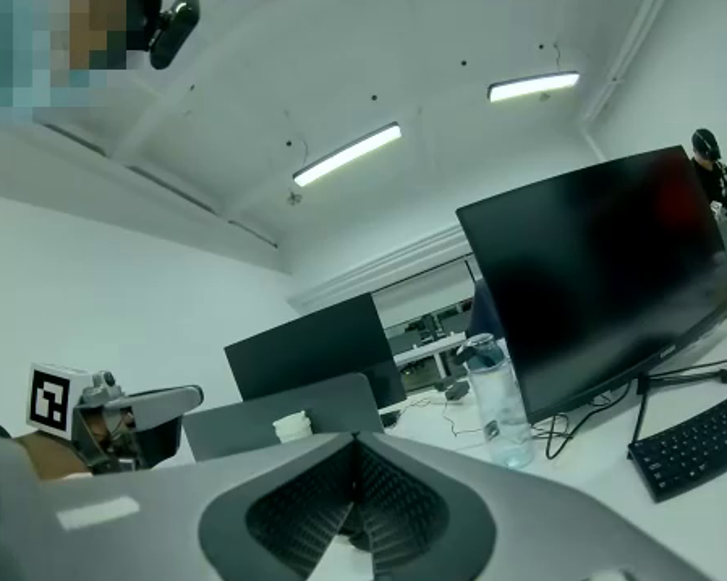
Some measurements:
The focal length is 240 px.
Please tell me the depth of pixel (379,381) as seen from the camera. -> Close to 73.0 centimeters.
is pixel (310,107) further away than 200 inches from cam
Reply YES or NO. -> NO
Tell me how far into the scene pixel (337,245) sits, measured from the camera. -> Pixel (337,245) sits about 369.7 centimeters away.
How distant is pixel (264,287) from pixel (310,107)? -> It's about 226.6 centimeters.
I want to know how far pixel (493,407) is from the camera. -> 37.4 centimeters or so.
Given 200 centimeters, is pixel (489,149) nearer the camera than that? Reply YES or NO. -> NO
